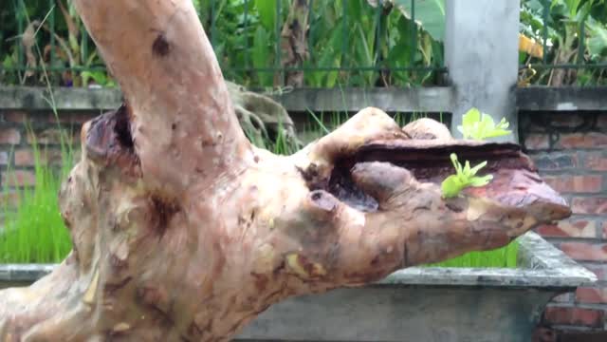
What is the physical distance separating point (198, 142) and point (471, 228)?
0.36m

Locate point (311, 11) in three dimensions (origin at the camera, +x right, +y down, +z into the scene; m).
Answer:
(0.03, -0.58, 2.84)

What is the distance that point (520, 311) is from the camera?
1.71m

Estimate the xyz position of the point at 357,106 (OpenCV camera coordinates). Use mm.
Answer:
(183, -218, 2674)

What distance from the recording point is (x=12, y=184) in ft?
9.06

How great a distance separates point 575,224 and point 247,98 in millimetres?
1206

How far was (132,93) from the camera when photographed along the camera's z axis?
3.30 ft

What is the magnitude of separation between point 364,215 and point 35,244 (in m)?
1.35

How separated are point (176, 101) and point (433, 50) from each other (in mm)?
2083

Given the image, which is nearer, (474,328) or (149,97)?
(149,97)

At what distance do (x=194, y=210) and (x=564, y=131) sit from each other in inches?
78.3

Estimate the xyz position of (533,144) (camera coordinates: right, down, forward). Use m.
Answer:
(0.79, -0.09, 2.70)

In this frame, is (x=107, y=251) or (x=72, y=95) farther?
(x=72, y=95)

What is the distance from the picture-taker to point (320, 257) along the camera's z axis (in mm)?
955

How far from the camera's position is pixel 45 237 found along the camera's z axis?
80.7 inches

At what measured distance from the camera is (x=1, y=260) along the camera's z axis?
80.1 inches

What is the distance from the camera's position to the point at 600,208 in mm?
2680

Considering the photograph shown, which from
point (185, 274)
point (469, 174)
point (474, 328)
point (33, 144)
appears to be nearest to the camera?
point (469, 174)

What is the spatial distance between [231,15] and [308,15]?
1.81 ft

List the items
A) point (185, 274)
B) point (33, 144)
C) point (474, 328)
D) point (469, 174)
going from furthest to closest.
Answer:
1. point (33, 144)
2. point (474, 328)
3. point (185, 274)
4. point (469, 174)

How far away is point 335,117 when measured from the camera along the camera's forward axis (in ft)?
8.89

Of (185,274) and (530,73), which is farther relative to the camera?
(530,73)

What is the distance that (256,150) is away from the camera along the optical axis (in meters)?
1.07
